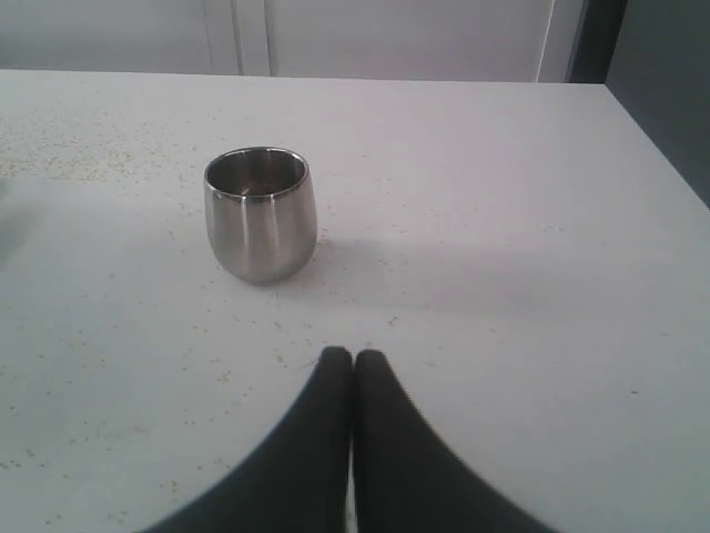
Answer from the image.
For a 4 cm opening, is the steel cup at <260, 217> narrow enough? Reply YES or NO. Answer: NO
